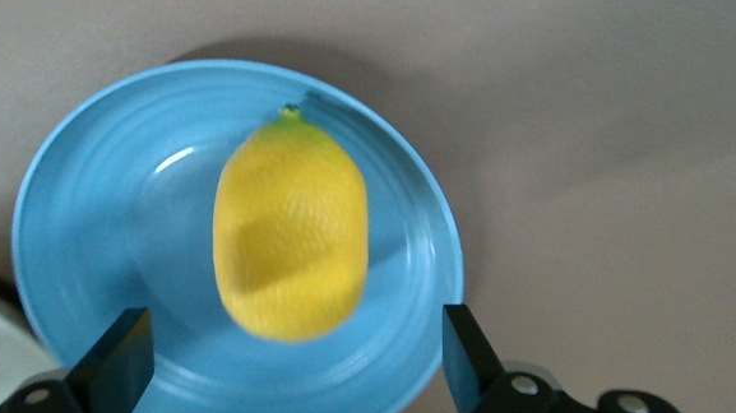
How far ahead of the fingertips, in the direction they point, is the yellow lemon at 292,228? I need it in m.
0.014 m

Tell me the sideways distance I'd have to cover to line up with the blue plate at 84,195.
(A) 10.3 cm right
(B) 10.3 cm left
B

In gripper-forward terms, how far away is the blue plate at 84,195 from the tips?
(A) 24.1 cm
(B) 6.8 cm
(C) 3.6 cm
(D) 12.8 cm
B

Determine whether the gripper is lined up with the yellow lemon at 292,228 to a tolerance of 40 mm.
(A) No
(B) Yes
B

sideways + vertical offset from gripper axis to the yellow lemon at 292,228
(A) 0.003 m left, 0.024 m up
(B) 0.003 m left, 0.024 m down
A

